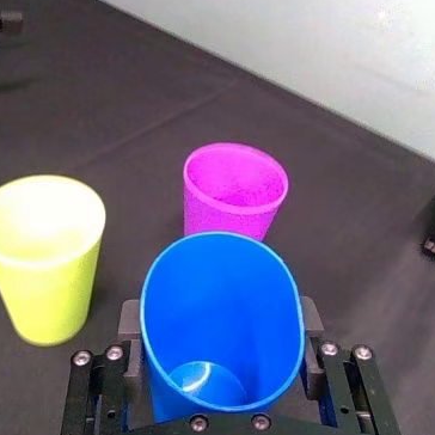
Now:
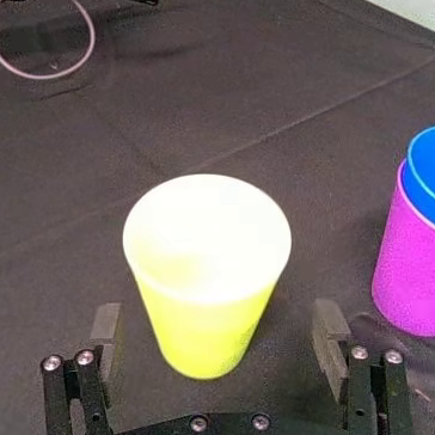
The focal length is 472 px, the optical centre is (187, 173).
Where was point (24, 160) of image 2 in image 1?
out of view
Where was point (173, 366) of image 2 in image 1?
[27, 339]
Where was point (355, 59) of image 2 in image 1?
[172, 87]
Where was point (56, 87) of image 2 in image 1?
out of view
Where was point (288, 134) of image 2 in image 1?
[118, 150]
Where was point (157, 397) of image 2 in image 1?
[13, 364]
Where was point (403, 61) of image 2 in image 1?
[210, 88]
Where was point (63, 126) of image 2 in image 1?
out of view
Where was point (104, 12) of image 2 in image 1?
out of view
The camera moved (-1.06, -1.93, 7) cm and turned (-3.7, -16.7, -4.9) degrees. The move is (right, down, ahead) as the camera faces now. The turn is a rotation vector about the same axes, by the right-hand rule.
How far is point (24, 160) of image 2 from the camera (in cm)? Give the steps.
Same point in image 1: out of view, so can't triangulate
Estimated depth ~ 33.4 cm
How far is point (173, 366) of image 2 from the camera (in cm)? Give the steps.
Same point in image 1: (27, 339)
Lens distortion: small
With the camera's turn undone = (27, 339) rotated by (3.7, 16.7, 4.9) degrees = (161, 290)
Disparity in y = 290 - 366 = -76 px
Pixels from centre = 290 - 173 = 117 px
Depth = (focal length * move down - pixels from centre * move ahead) / disparity = (472 * (-1.93) - 117 * 7) / (-76) = (-910.96 - 819) / (-76) = -1729.96 / (-76) = 22.8 cm
